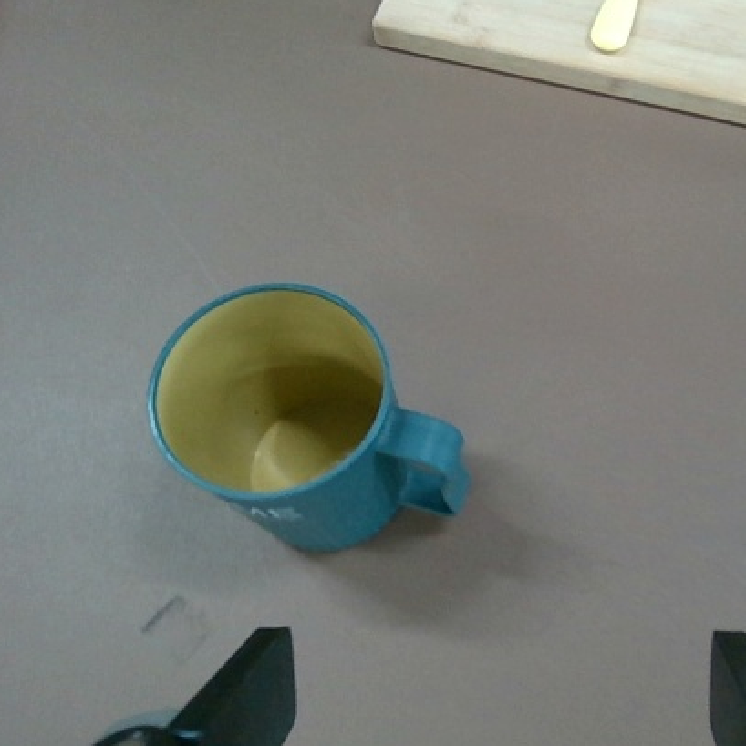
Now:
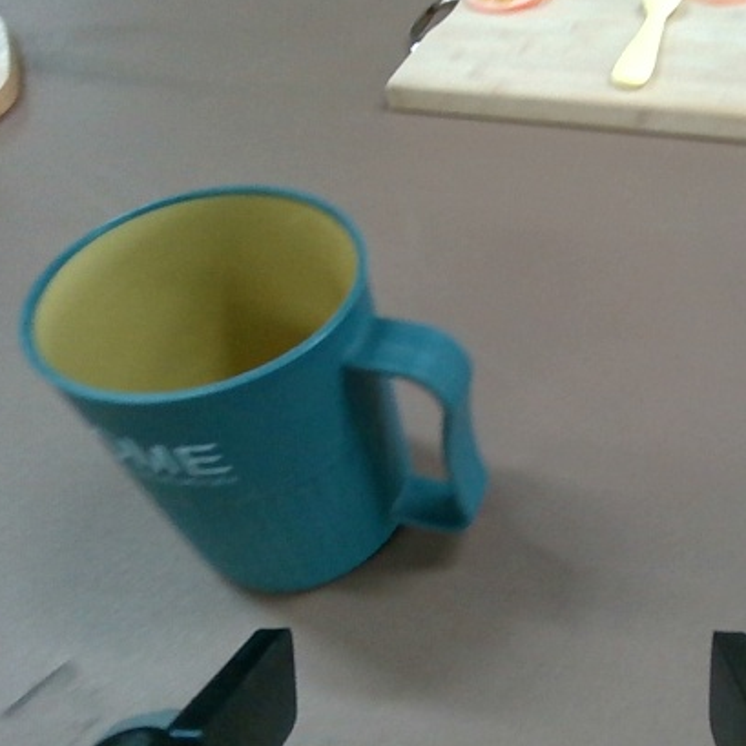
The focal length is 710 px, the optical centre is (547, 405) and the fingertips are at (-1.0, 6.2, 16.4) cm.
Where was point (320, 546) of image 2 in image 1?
[351, 532]
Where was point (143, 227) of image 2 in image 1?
[215, 317]
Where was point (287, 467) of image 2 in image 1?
[336, 508]
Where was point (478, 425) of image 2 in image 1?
[462, 419]
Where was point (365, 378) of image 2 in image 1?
[389, 457]
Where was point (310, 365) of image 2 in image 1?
[357, 465]
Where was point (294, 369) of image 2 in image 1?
[346, 471]
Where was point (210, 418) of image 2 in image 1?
[291, 500]
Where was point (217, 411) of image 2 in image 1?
[298, 498]
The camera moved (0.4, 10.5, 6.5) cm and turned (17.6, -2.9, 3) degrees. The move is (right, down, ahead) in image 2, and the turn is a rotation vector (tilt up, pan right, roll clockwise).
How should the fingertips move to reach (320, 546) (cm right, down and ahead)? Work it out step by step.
Match in image 1: (351, 532)
Lens distortion: small
With the camera's turn undone = (351, 532) rotated by (-17.6, 2.9, -3) degrees = (383, 786)
Shift in y = 786 - 546 = 240 px
Pixels from centre = 786 - 405 = 381 px
Depth = (focal length × move down - pixels from centre × move ahead) / shift = (710 × 10.5 - 381 × 6.5) / 240 = (7455 - 2476.5) / 240 = 4978.5 / 240 = 20.7 cm
Right of the camera = (x - centre x) × depth / focal length = (320 - 547) × 20.7 / 710 = -6.6 cm
Down from the camera = (y - centre y) × depth / focal length = (546 - 405) × 20.7 / 710 = 4.1 cm
From the fingertips = (right, down, depth) - fingertips = (-6.6, 4.1, 20.7) - (-1.0, 6.2, 16.4) = (-5.6, -2.1, 4.3) cm
Would the fingertips close on that exact spot? no
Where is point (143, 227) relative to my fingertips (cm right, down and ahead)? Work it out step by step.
Match in image 1: (215, 317)
Lens distortion: small
With the camera's turn undone = (215, 317) rotated by (-17.6, 2.9, -3) degrees = (256, 553)
Shift in y = 553 - 227 = 326 px
Pixels from centre = 553 - 405 = 148 px
Depth = (focal length × move down - pixels from centre × move ahead) / shift = (710 × 10.5 - 148 × 6.5) / 326 = (7455 - 962) / 326 = 6493 / 326 = 19.9 cm
Right of the camera ≈ -11.5 cm
Down from the camera ≈ -5.1 cm
From the fingertips = (right, down, depth) - fingertips = (-11.5, -5.1, 19.9) - (-1.0, 6.2, 16.4) = (-10.5, -11.3, 3.5) cm
Would the fingertips close on that exact spot? no
